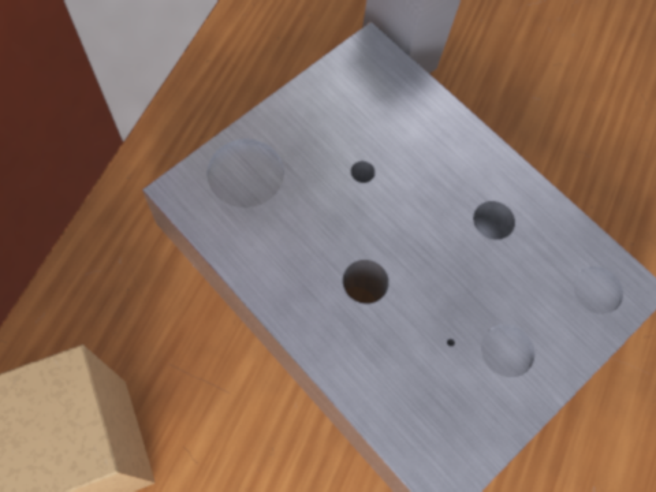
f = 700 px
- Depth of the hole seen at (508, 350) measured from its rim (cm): 0.6
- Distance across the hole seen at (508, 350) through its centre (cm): 2.6
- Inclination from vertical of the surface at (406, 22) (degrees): 0
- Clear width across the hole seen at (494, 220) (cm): 2.2
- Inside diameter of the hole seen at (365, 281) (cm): 2.3
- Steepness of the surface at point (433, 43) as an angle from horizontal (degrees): 90
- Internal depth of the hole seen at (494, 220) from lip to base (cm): 2.1
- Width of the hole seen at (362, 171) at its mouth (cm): 1.3
